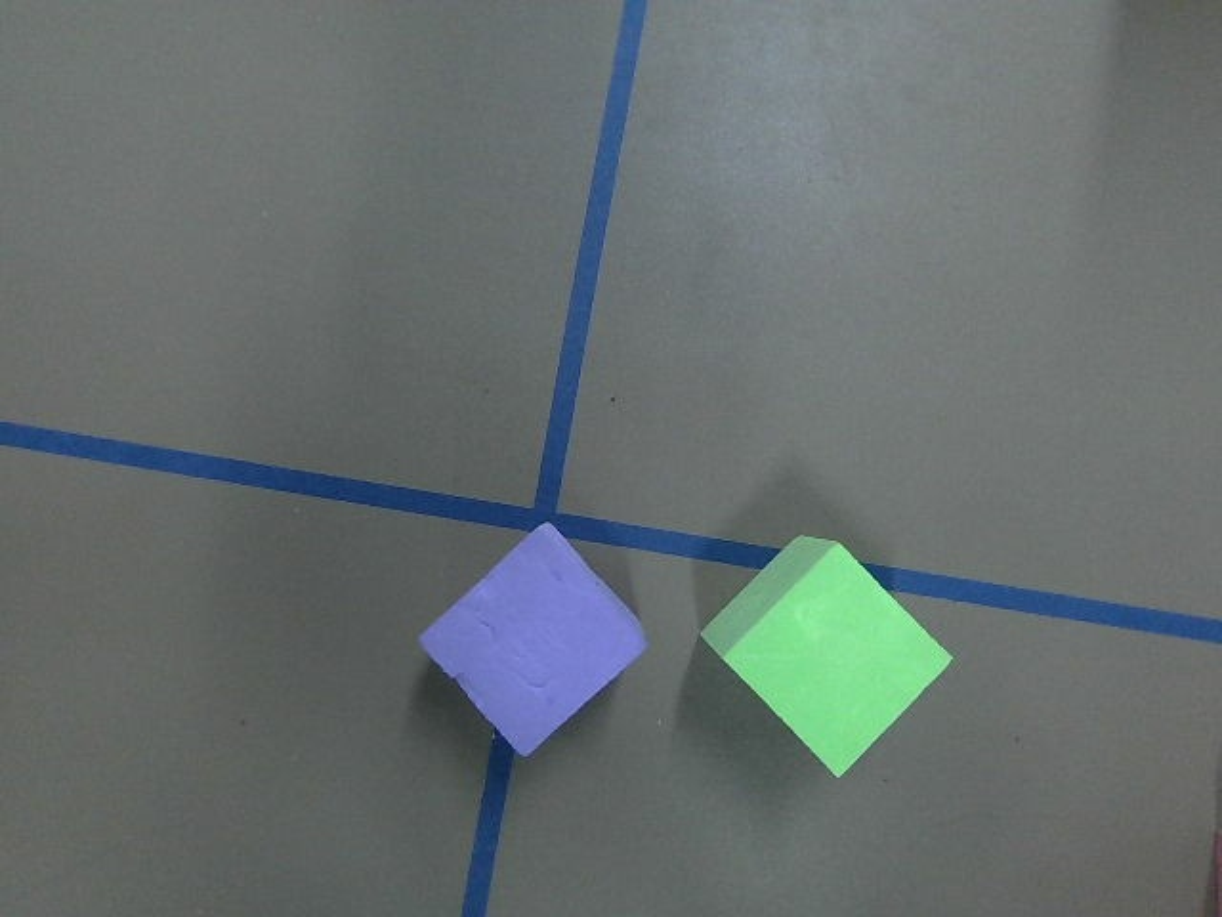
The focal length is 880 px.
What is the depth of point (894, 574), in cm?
37.9
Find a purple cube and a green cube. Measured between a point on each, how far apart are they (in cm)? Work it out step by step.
Purple cube: pixel (541, 635), depth: about 31.8 cm
Green cube: pixel (812, 635), depth: about 31.8 cm
Gap in the image plane: about 9.8 cm
Depth gap = 31.8 - 31.8 = 0.0 cm
Total distance = sqrt(gap in the image plane^2 + depth gap^2) = sqrt(9.8^2 + 0.0^2) = 9.8 cm
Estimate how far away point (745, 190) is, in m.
0.39
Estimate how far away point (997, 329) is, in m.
0.39
